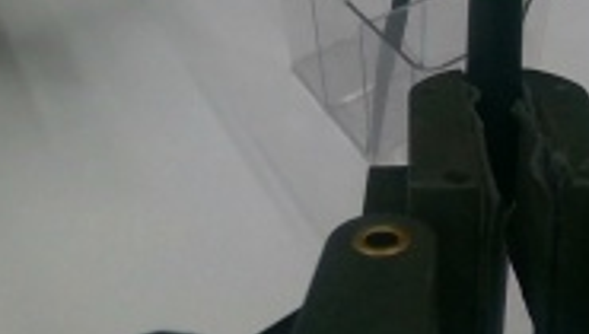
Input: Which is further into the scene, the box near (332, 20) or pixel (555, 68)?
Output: Pixel (555, 68).
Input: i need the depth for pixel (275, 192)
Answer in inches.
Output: Roughly 12.6 inches.
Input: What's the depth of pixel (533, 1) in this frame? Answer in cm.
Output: Roughly 23.6 centimetres.
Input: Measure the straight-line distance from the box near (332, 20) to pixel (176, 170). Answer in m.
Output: Roughly 0.105 metres.
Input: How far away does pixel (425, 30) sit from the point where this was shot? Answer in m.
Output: Roughly 0.280 metres.
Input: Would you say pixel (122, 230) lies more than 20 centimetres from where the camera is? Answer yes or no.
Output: Yes.
